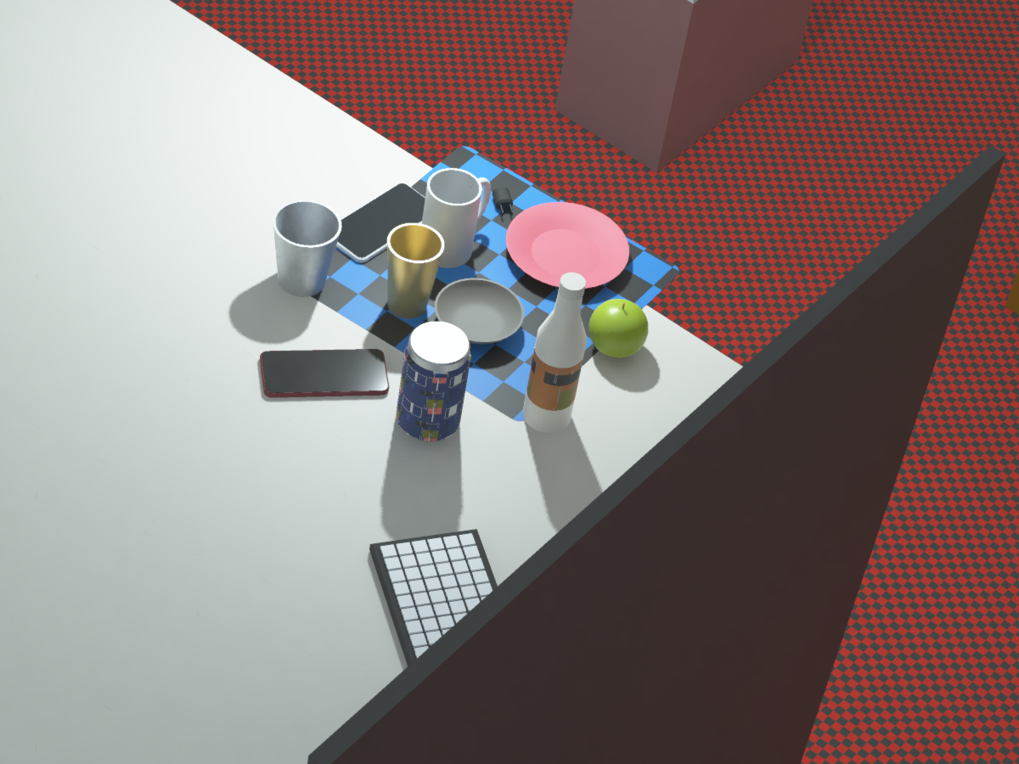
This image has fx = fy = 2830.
the mug at (x=455, y=211) distance from lens	3.6 m
the surface at (x=430, y=349) distance from lens	3.3 m
the plate at (x=567, y=244) range from camera	3.7 m
the surface at (x=532, y=652) vs the bottle at (x=557, y=360) nearer	the surface at (x=532, y=652)
